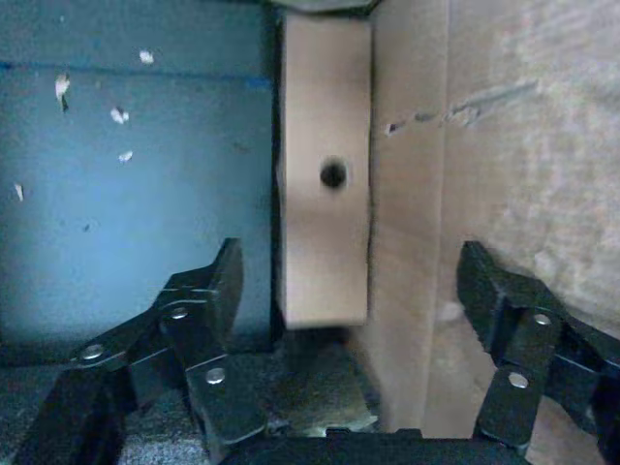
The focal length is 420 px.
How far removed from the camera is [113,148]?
9.86 inches

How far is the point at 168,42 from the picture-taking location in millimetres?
234

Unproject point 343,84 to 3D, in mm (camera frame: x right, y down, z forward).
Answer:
(19, -82, 234)

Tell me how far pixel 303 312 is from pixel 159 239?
10.0 cm

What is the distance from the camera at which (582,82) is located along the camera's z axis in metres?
0.11

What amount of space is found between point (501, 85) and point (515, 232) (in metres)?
0.05

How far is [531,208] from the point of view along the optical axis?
0.433 ft

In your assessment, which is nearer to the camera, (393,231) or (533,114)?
(533,114)

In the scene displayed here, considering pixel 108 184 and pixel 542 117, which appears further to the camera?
pixel 108 184

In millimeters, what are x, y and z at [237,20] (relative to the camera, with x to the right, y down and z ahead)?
(-40, -117, 236)

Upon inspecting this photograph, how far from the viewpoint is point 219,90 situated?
25.1cm

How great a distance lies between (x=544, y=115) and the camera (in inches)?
4.92

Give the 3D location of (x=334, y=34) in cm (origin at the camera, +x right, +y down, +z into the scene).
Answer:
(1.4, -10.7, 22.9)

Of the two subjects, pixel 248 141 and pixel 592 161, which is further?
pixel 248 141

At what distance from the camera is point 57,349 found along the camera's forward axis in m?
0.27

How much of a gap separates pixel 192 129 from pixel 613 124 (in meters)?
0.21

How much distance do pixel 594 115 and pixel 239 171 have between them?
0.19m

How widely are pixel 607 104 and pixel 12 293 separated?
0.31 m

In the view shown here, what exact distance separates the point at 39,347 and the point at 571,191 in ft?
0.97

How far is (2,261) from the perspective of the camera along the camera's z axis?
0.835 ft

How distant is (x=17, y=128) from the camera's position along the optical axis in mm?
242
